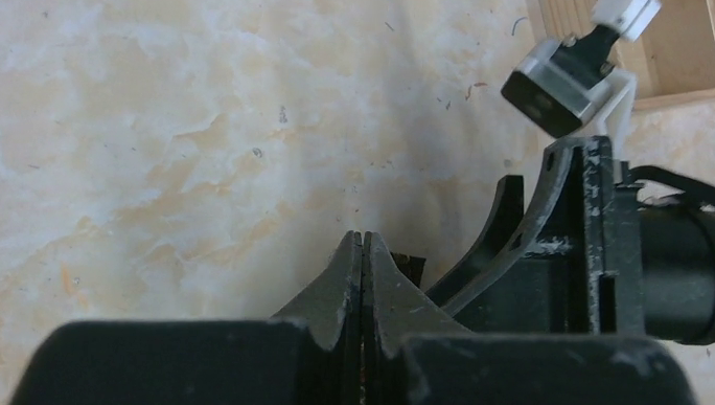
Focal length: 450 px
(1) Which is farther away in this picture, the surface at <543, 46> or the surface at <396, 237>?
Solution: The surface at <396, 237>
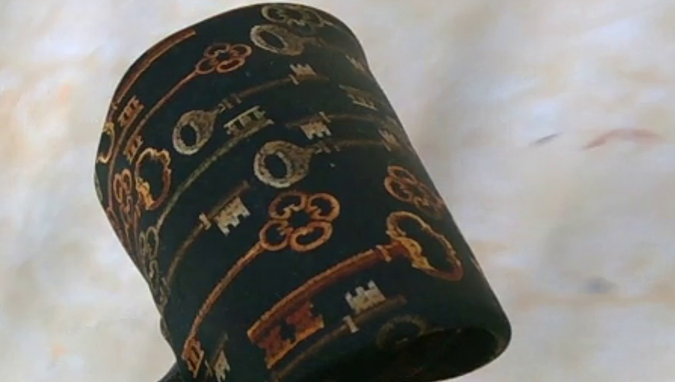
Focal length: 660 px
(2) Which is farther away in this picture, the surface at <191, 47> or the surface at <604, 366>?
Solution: The surface at <604, 366>
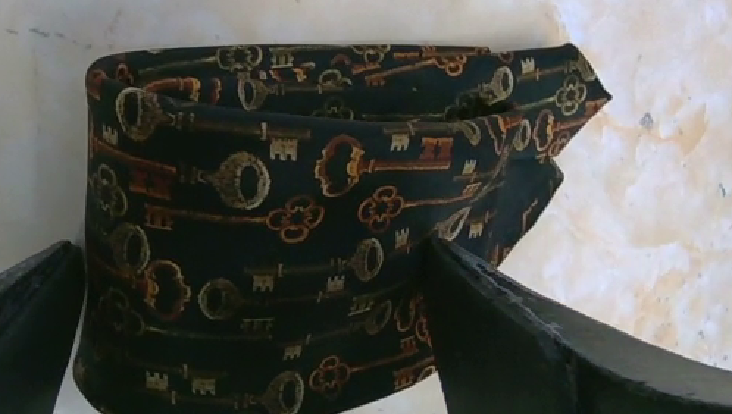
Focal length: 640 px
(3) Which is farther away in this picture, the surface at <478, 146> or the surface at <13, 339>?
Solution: The surface at <478, 146>
